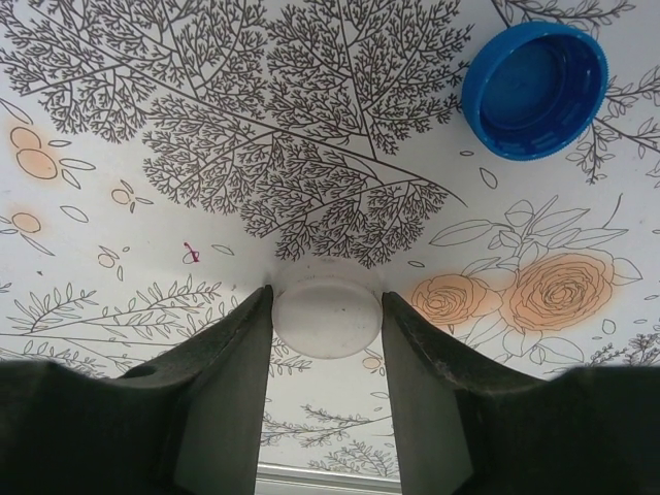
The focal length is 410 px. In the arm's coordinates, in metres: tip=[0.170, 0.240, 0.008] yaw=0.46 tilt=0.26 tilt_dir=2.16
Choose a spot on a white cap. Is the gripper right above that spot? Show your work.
White cap: pixel (327, 321)
Spot straight below the gripper: (327, 298)
Gap right in the picture: about 0.000 m
Gap up in the picture: about -0.003 m
Picture right, in the arm's axes = (cos(yaw), sin(yaw)) = (cos(0.46), sin(0.46)) = (0.896, 0.444)
Picture up, in the arm's axes = (-sin(yaw), cos(yaw)) = (-0.444, 0.896)
Move = gap right * picture right + gap up * picture up = 0.000 * (0.896, 0.444) + (-0.003) * (-0.444, 0.896) = (0.001, -0.003) m
Target = tip + move = (0.170, 0.240) + (0.001, -0.003) = (0.171, 0.237) m
Length of the move = sqrt(0.001^2 + (-0.003)^2) = 0.003 m
Lined up (within 0.02 m)? 0.003 < 0.02, so yes
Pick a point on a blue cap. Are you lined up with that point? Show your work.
Blue cap: pixel (535, 90)
Spot straight below the gripper: (327, 298)
Gap right in the picture: about 0.054 m
Gap up in the picture: about 0.075 m
Picture right, in the arm's axes = (cos(yaw), sin(yaw)) = (cos(0.46), sin(0.46)) = (0.896, 0.444)
Picture up, in the arm's axes = (-sin(yaw), cos(yaw)) = (-0.444, 0.896)
Move = gap right * picture right + gap up * picture up = 0.054 * (0.896, 0.444) + 0.075 * (-0.444, 0.896) = (0.015, 0.091) m
Target = tip + move = (0.170, 0.240) + (0.015, 0.091) = (0.185, 0.331) m
Length of the move = sqrt(0.015^2 + 0.091^2) = 0.092 m
Lined up (within 0.02 m)? 0.092 >= 0.02, so no
